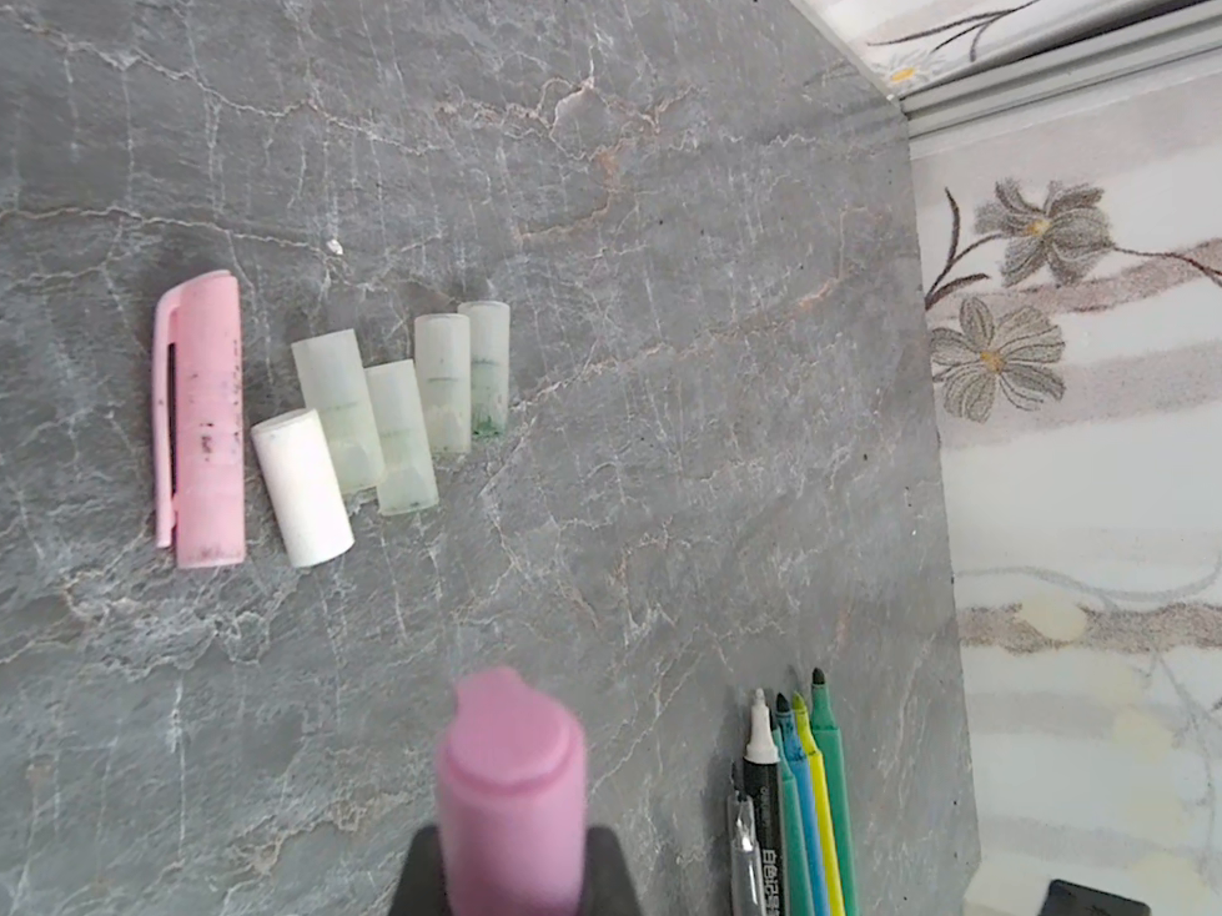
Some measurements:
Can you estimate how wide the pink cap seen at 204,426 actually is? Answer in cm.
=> 1.8 cm
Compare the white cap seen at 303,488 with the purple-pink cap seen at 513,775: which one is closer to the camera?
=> the purple-pink cap
